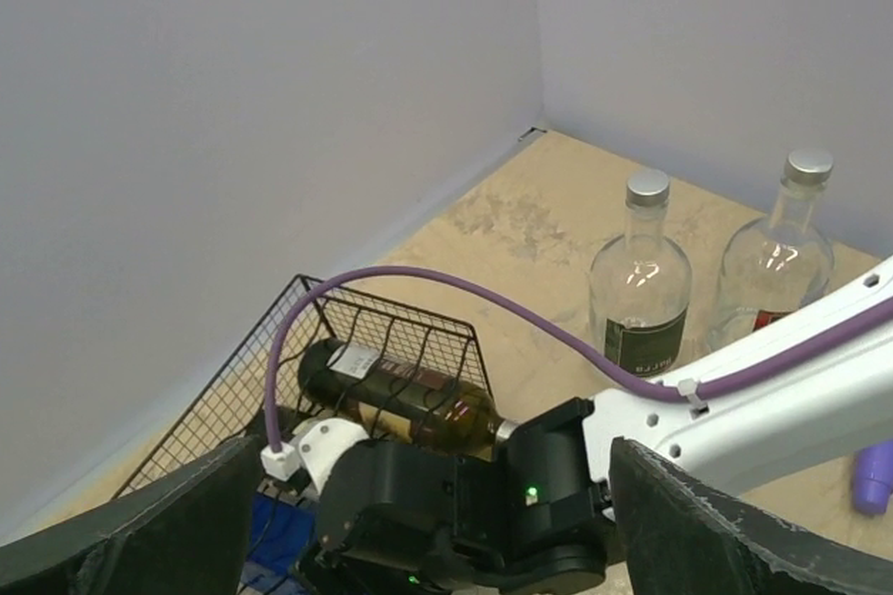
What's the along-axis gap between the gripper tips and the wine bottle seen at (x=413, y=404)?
about 263 mm
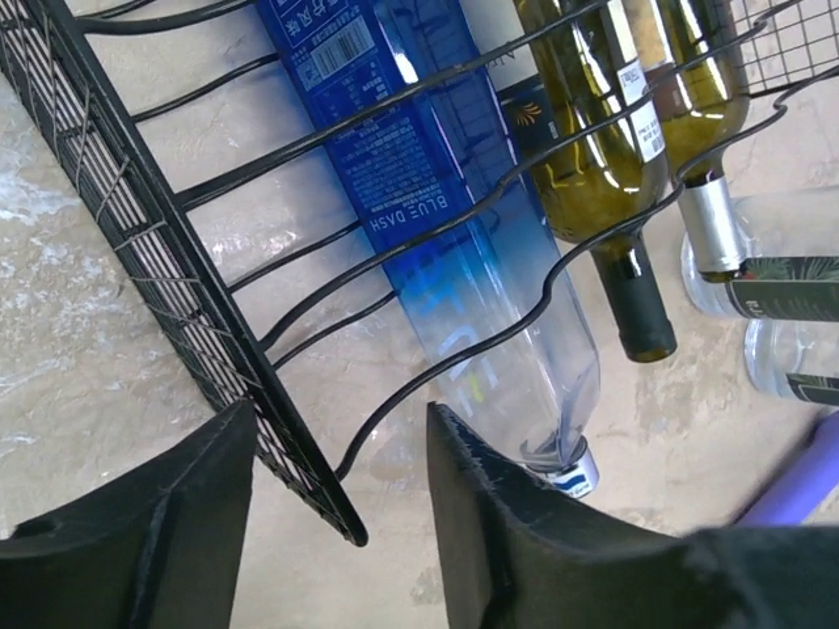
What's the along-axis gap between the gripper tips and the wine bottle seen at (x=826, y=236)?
about 188 mm
